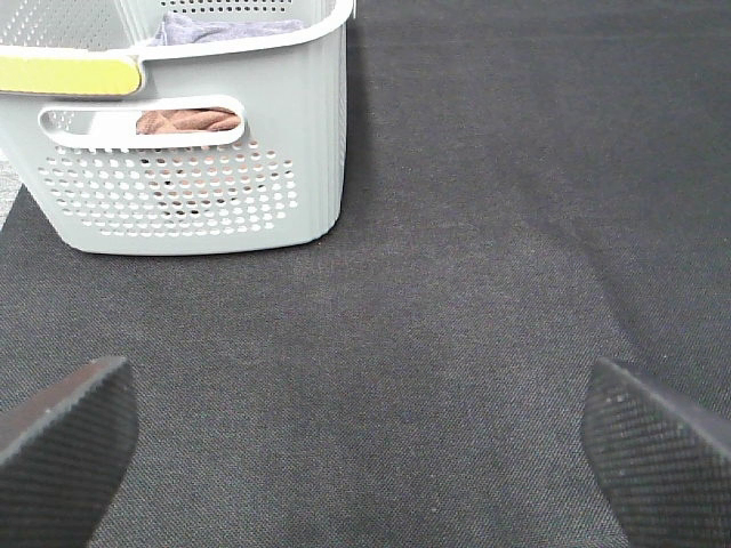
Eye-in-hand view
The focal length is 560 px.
Can you tell how far the grey-purple cloth located at [223, 24] is from the camera? Measure in cm. Tell me briefly. Answer: Maybe 55.9 centimeters.
Who is nearer to the camera, the yellow-green strip located at [70, 74] or the spot at [337, 62]? Answer in a sentence. Answer: The yellow-green strip located at [70, 74] is nearer.
Guess how far the brown cloth located at [187, 119] is from the lens. Measure in cm. Tell me briefly. Answer: 38.5 centimeters, roughly.
From the camera, how far is the spot at [649, 369]? Measure in cm. Answer in a sentence. Answer: I'd estimate 35.9 centimeters.
Depth estimate for the spot at [452, 506], please. Measure in cm. Answer in a sentence. Answer: It's roughly 30.7 centimeters from the lens.
Which of the spot at [396, 204] and the spot at [478, 363] is at the front, depth-wise? Answer in a sentence. Answer: The spot at [478, 363] is closest.
